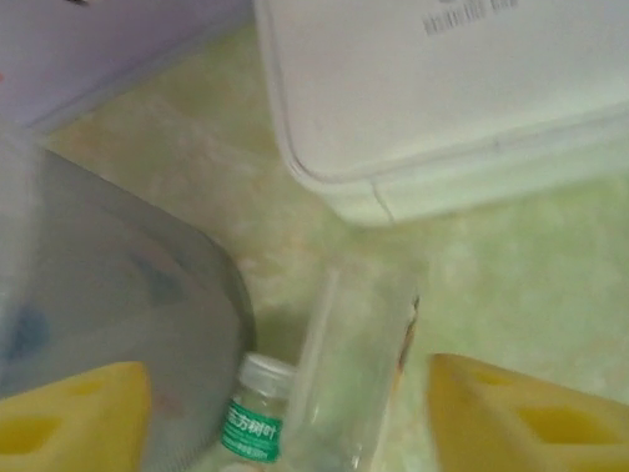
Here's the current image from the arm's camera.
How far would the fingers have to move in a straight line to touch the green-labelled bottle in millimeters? 242 mm in a straight line.
